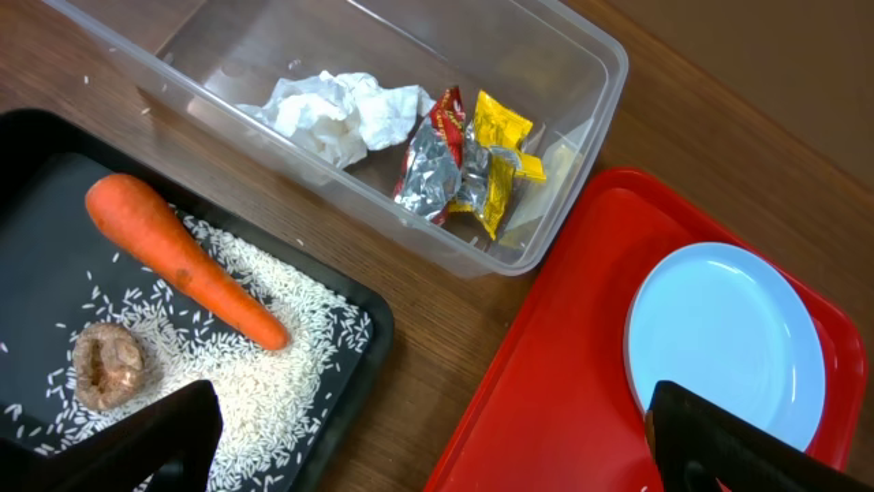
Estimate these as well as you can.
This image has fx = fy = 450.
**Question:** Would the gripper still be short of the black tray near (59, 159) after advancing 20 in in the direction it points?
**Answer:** no

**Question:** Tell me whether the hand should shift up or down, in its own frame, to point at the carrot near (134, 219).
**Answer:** down

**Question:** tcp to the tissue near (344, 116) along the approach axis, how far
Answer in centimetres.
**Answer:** approximately 22.5 cm

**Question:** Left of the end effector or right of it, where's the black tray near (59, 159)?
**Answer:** left

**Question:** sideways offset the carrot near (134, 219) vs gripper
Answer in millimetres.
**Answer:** left by 182 mm

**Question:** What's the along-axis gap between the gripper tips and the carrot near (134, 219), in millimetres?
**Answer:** approximately 173 mm

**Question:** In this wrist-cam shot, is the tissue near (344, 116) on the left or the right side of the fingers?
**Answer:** left

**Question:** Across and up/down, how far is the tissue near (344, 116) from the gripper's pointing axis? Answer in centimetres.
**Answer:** left by 6.0 cm, up by 2.1 cm

